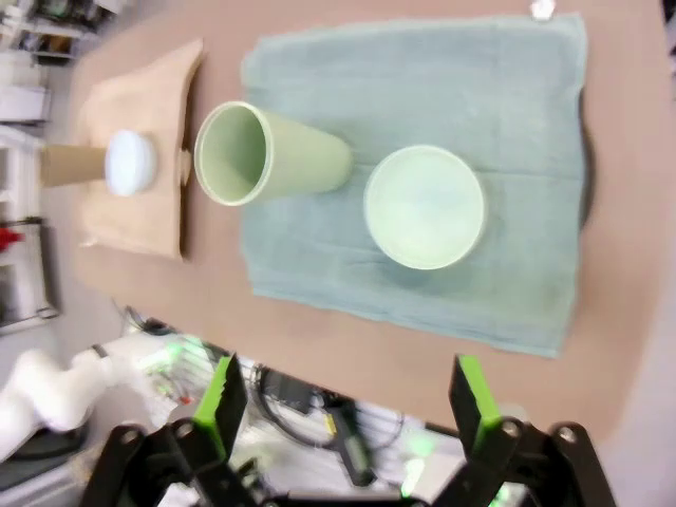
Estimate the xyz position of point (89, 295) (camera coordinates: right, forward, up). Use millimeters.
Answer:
(-2078, 2715, -298)

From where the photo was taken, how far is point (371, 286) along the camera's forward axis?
42.7 cm

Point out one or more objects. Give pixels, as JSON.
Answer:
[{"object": "green cup", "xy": [264, 160]}]

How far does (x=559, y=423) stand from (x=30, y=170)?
14.387 feet

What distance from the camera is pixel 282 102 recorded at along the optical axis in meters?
0.455

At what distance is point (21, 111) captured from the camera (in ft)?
8.575

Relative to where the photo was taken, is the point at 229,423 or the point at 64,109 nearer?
the point at 229,423

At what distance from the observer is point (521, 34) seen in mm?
298

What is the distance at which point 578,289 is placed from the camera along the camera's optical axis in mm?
335

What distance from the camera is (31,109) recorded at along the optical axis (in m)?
2.702

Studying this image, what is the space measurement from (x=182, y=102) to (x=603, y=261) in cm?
59.5

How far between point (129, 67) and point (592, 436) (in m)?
0.968

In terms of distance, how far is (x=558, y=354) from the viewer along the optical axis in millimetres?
354

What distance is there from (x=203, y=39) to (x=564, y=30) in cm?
51.1

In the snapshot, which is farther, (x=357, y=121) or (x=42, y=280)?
(x=42, y=280)

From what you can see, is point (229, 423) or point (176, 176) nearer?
point (229, 423)

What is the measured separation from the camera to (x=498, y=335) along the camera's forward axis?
38.5cm

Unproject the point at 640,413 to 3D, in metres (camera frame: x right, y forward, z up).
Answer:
(0.367, 0.336, -0.188)
